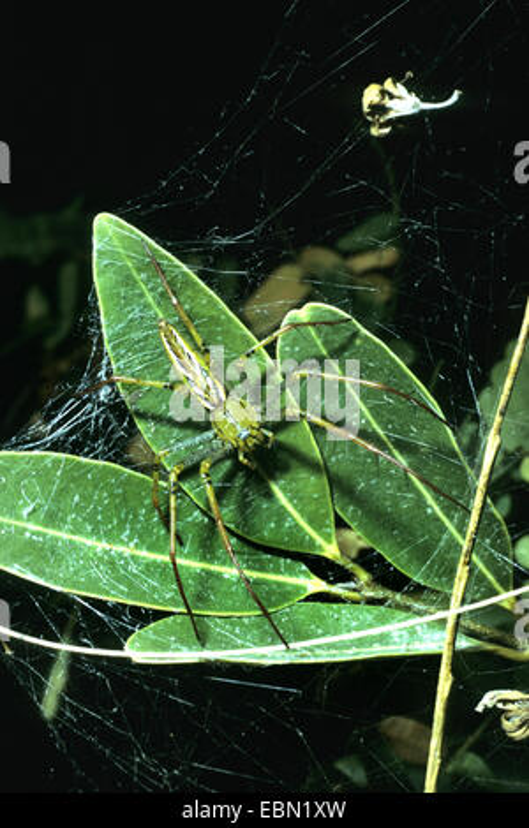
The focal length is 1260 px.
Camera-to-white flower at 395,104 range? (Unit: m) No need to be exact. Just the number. 0.17
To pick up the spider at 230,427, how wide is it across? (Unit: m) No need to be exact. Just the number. 0.03
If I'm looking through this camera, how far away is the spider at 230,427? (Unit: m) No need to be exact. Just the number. 0.15
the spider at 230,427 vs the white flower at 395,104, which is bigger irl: spider
